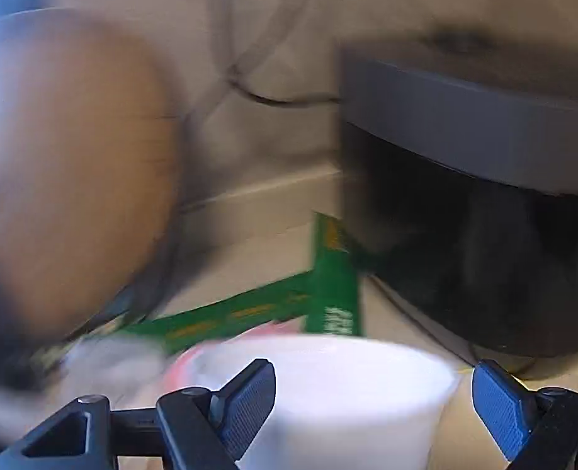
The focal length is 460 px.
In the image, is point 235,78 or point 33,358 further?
point 235,78

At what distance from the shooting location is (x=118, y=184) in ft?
1.307

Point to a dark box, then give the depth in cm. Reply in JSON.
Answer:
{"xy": [493, 208], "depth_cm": 27.0}

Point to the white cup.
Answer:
(349,415)

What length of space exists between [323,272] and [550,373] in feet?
0.748

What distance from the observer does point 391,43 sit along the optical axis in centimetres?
38.9

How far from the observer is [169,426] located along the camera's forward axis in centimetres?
8.1

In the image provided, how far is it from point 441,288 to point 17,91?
0.418 meters

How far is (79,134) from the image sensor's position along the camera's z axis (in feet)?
1.282

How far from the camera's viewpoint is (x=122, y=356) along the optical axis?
1.023ft

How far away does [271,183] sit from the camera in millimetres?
585

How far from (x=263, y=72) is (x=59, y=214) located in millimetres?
277

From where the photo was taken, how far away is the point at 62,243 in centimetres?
40.2

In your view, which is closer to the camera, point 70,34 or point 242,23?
point 70,34

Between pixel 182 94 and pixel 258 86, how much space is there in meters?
0.090

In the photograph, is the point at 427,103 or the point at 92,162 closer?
the point at 427,103

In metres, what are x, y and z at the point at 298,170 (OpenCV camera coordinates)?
(0.011, -0.082, 0.594)

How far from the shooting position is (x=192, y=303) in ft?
1.574

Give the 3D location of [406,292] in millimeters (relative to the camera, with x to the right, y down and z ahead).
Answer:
(98, 48, 382)
